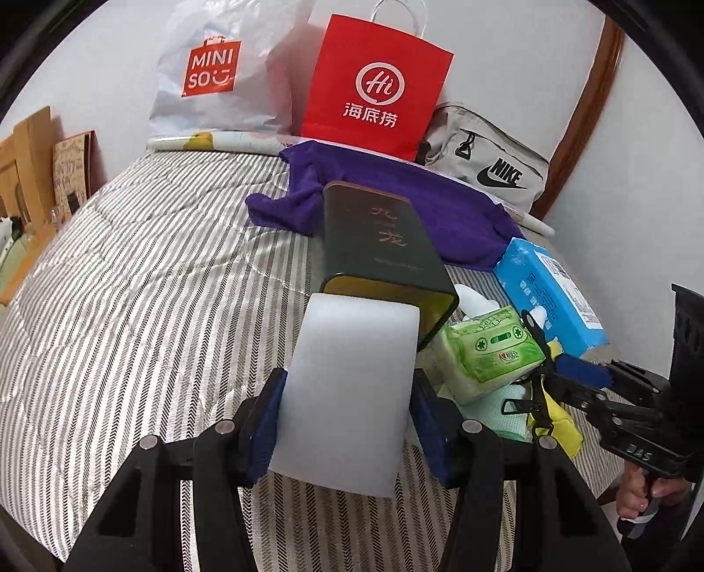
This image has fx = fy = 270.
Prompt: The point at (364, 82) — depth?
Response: 13.5 inches

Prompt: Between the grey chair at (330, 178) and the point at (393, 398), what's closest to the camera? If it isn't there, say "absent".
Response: absent

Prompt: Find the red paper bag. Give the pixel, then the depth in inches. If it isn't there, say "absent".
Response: (376, 88), 13.9 inches

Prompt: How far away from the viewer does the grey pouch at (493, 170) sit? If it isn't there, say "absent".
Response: 17.7 inches

